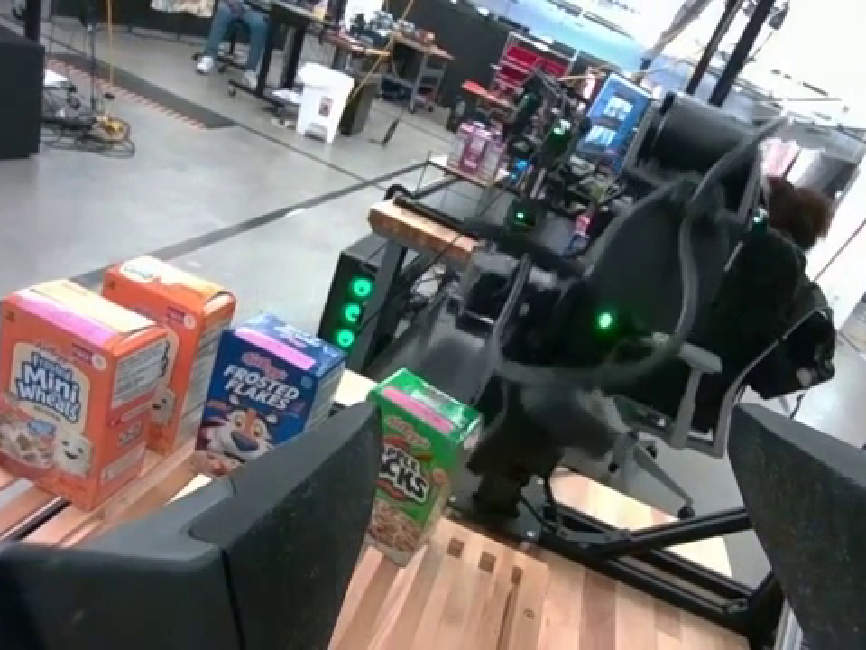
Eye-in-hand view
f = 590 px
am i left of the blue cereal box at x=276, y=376 no
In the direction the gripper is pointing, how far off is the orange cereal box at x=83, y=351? Close to 19.9 cm.
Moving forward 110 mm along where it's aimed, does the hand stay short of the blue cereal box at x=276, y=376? yes
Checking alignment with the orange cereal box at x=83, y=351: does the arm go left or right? It's left for the orange cereal box at x=83, y=351.
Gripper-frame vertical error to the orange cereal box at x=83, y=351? Shift 6.5 cm down.
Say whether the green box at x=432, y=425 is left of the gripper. yes
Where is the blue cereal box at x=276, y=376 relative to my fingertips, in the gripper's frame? The gripper should go 16.3 cm left, 10.2 cm down and 24.7 cm forward.
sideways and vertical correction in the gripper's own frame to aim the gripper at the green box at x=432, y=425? The alignment correction needed for the green box at x=432, y=425 in the gripper frame is 6.2 cm left and 13.2 cm down.
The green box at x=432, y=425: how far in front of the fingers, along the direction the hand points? Looks like 23.9 cm.
